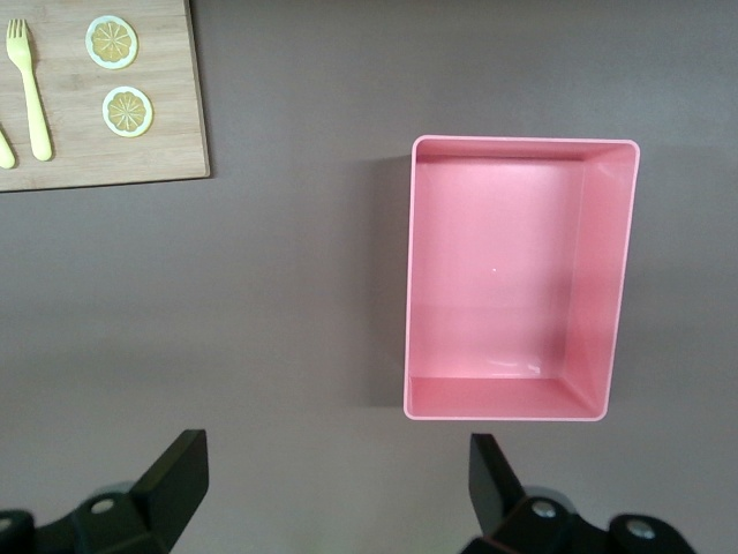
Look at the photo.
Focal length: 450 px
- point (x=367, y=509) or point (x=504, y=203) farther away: Point (x=367, y=509).
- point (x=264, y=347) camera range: 24.1 inches.
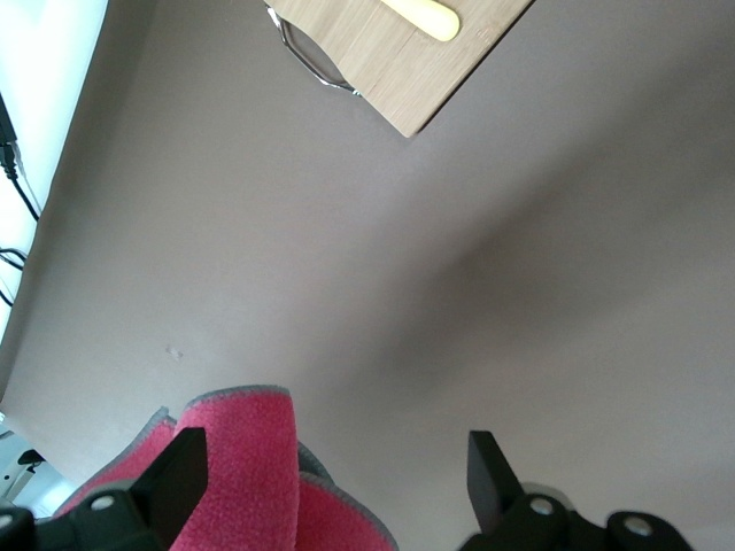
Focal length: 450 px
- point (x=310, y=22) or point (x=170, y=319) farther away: Point (x=170, y=319).
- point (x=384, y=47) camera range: 14.7 inches.
